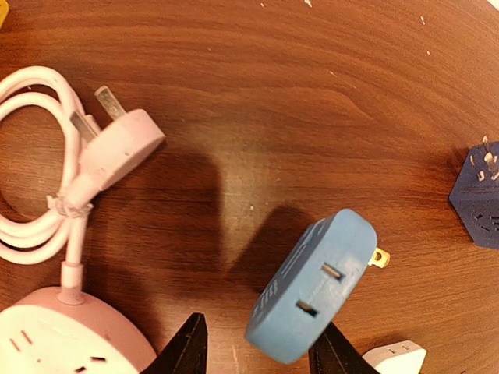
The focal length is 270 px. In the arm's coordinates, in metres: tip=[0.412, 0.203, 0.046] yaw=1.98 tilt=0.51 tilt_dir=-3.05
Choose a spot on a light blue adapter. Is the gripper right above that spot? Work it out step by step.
Light blue adapter: pixel (313, 287)
Where the gripper would land: (257, 326)
Error right in the picture ≈ 0.015 m
Error up in the picture ≈ 0.021 m
Picture right, in the arm's axes = (cos(yaw), sin(yaw)) = (cos(1.98), sin(1.98)) = (-0.398, 0.917)
Picture up, in the arm's axes = (-sin(yaw), cos(yaw)) = (-0.917, -0.398)
Move = error right × picture right + error up × picture up = 0.015 × (-0.398, 0.917) + 0.021 × (-0.917, -0.398) = (-0.025, 0.005) m
Goal = tip + move = (0.412, 0.203) + (-0.025, 0.005) = (0.387, 0.208) m
Length of the move = √((-0.025)² + 0.005²) = 0.025 m
Lined up (within 0.02 m)? 0.025 ≥ 0.02, so no
